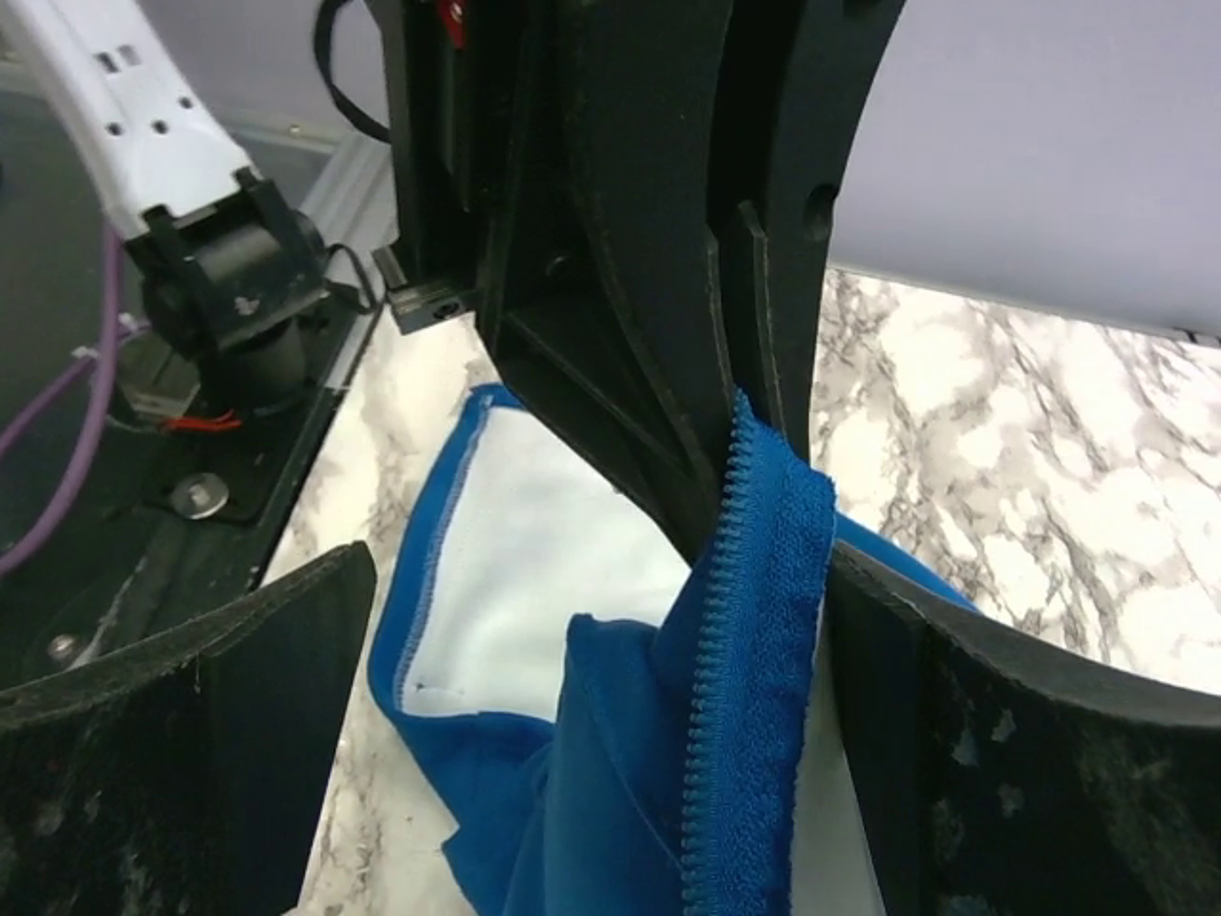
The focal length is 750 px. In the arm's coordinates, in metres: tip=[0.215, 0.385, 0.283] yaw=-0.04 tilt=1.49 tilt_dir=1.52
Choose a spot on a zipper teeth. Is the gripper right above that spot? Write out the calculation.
Zipper teeth: at (718, 615)
Going straight down, the gripper lands at: (571, 621)
Gap right in the picture ~ 0.019 m
Gap up in the picture ~ -0.021 m
Picture right, in the arm's axes = (cos(yaw), sin(yaw)) = (cos(-0.04), sin(-0.04)) = (0.999, -0.040)
Picture up, in the arm's axes = (-sin(yaw), cos(yaw)) = (0.040, 0.999)
Move = gap right * picture right + gap up * picture up = 0.019 * (0.999, -0.040) + (-0.021) * (0.040, 0.999) = (0.018, -0.022) m
Goal = tip + move = (0.215, 0.385) + (0.018, -0.022) = (0.233, 0.363) m
Distance to move = sqrt(0.018**2 + (-0.022)**2) = 0.028 m
Lined up (within 0.02 m)? 0.028 >= 0.02, so no
